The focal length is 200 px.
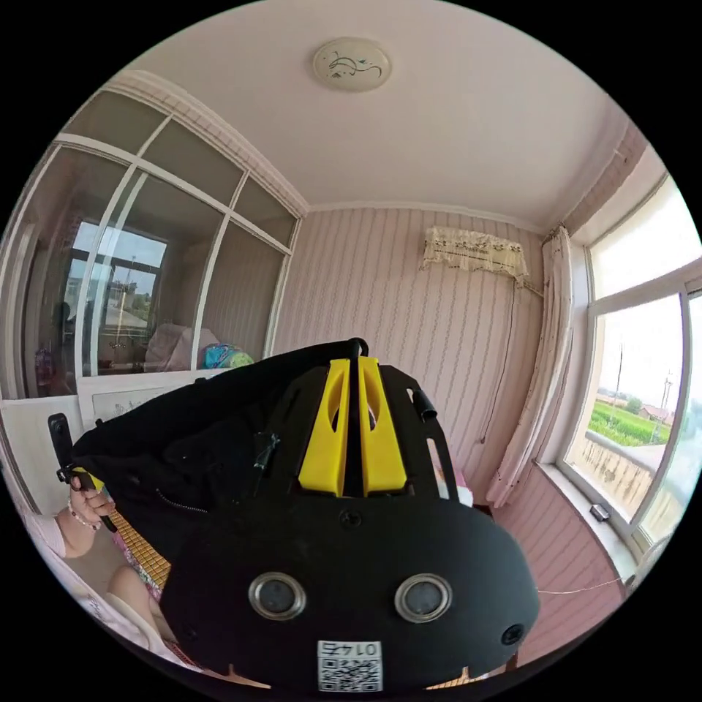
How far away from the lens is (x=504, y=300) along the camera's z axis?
4.825 feet

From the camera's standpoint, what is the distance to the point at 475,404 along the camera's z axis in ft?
5.278

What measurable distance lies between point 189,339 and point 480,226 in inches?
109.96

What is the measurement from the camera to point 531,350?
4.607ft

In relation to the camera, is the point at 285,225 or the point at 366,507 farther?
the point at 285,225

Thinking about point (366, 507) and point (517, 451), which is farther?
point (517, 451)

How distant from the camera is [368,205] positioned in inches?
71.93

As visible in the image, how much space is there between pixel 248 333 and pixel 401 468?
7.718 ft

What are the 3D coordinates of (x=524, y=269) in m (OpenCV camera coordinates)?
(1.486, -0.770, 1.292)

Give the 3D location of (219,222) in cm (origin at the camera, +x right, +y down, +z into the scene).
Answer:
(-112.9, -115.0, 128.8)

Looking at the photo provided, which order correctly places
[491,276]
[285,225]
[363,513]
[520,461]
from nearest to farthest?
[363,513] < [520,461] < [491,276] < [285,225]

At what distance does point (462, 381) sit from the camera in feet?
5.388

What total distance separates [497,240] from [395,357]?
1.433 m

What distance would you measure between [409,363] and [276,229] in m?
1.949

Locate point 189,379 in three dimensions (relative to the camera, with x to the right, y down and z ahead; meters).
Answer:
(-1.242, 0.154, 1.272)

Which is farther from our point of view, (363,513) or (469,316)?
(469,316)

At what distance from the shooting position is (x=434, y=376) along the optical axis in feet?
5.656

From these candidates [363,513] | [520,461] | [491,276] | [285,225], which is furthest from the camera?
[285,225]

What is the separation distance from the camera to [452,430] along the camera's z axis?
1.688 m

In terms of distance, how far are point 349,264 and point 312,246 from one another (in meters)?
0.516

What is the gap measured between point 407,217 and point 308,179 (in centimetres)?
106.4

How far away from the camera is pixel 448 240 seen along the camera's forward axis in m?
1.481

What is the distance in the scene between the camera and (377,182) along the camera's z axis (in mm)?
1480
